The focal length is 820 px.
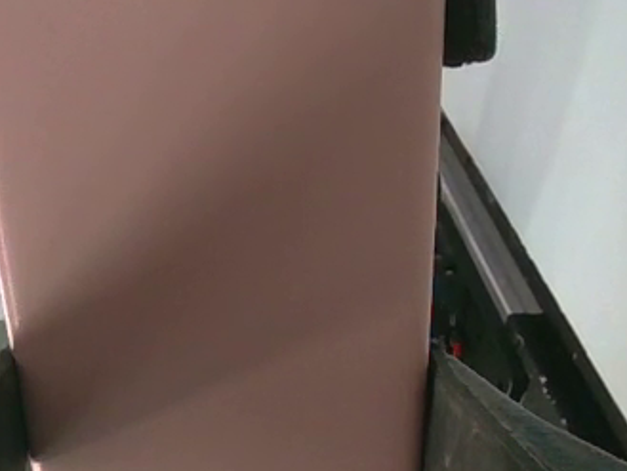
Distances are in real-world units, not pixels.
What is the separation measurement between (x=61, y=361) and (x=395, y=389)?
0.173 ft

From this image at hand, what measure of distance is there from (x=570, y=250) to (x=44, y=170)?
1.165 ft

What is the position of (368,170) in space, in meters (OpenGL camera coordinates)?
(0.007, 0.009, -0.118)

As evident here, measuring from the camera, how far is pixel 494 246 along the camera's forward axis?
0.523 metres

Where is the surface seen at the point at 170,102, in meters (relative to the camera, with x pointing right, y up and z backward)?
(-0.020, 0.019, -0.115)

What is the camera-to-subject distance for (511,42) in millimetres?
499

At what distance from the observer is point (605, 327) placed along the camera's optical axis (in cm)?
39.7

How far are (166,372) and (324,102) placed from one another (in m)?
0.048

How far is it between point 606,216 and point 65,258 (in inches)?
12.90

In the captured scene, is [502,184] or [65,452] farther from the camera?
[502,184]

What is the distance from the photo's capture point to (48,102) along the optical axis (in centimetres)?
11.4

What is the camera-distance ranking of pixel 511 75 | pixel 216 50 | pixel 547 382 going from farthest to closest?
pixel 511 75 → pixel 547 382 → pixel 216 50

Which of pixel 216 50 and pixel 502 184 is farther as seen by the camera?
pixel 502 184

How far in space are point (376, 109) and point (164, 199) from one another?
0.033m

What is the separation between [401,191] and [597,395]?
326 mm

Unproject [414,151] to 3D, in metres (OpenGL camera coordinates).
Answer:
(0.014, 0.012, -0.118)

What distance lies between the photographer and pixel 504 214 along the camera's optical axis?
1.675 ft

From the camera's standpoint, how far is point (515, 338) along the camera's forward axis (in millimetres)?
479

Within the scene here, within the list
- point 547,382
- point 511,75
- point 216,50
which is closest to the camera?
point 216,50

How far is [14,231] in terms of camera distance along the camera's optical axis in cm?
12.0

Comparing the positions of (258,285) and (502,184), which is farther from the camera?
(502,184)

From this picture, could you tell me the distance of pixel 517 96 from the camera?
49.1cm

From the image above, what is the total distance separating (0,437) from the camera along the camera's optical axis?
0.109 meters
